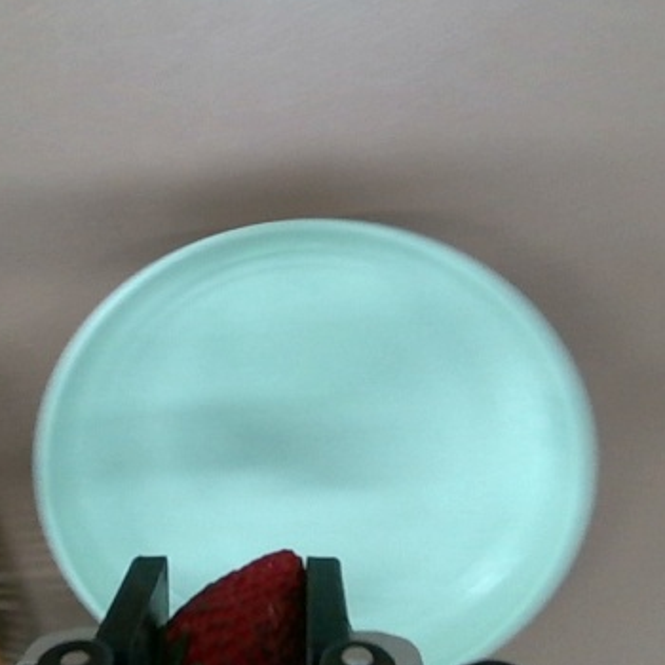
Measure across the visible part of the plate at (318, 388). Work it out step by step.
True size ≈ 19.5 cm
Edges: (47, 388), (594, 482)
Size in the image = sqrt((594 - 47)^2 + (482 - 388)^2) = 555 px
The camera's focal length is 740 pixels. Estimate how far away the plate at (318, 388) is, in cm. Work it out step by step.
Distance = focal length * true size / size in the image = 740 * 19.5 / 555 = 26.0 cm
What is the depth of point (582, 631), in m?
0.311
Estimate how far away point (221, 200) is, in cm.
25.8
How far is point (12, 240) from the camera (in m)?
0.264
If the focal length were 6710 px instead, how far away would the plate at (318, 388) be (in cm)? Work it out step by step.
Distance = focal length * true size / size in the image = 6710 * 19.5 / 555 = 235.8 cm
